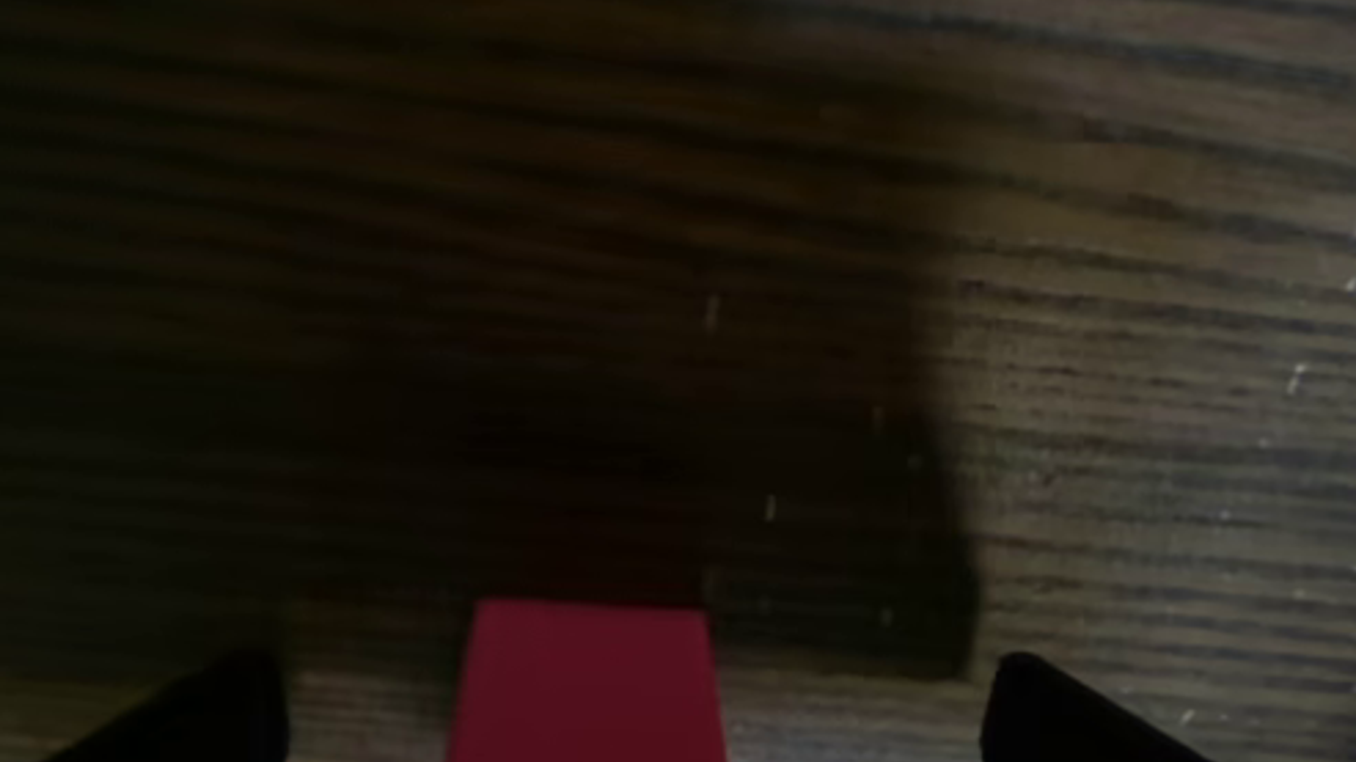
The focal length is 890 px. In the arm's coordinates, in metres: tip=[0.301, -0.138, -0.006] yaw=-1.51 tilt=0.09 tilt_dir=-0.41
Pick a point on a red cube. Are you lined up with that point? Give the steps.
Red cube: at (584, 733)
Spot straight below the gripper: (628, 704)
Gap right in the image ≈ -0.005 m
Gap up in the image ≈ 0.008 m (as if seen from straight overhead; perspective puts the point's pixel below the landing spot)
Image right, in the arm's axes = (cos(yaw), sin(yaw)) = (cos(-1.51), sin(-1.51)) = (0.061, -0.998)
Image up, in the arm's axes = (-sin(yaw), cos(yaw)) = (0.998, 0.061)
Move = gap right × image right + gap up × image up = -0.005 × (0.061, -0.998) + 0.008 × (0.998, 0.061) = (0.008, 0.005) m
Goal = tip + move = (0.301, -0.138) + (0.008, 0.005) = (0.309, -0.133) m
Length of the move = √(0.008² + 0.005²) = 0.009 m
Lined up (within 0.02 m)? 0.009 < 0.02, so yes
